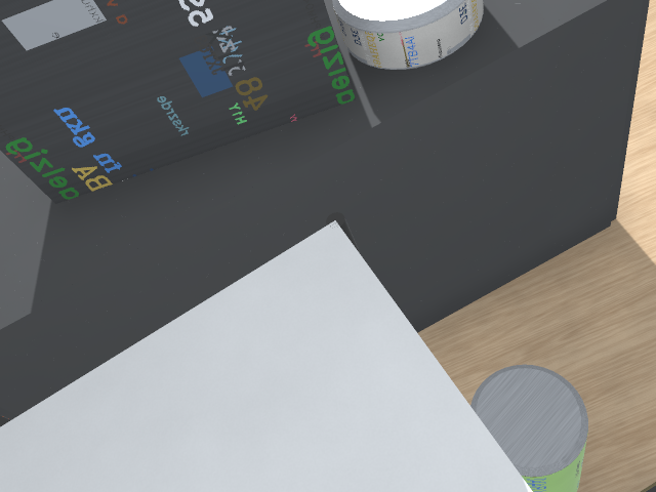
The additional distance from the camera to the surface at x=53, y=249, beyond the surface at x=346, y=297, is 124 mm.
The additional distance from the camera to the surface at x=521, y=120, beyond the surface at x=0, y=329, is 55 mm.
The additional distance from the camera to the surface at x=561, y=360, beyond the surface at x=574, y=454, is 151 mm.
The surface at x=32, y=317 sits 353 mm from the camera.
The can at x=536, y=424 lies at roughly 366 mm from the camera.
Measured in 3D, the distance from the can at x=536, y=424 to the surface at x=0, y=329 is 302 mm.
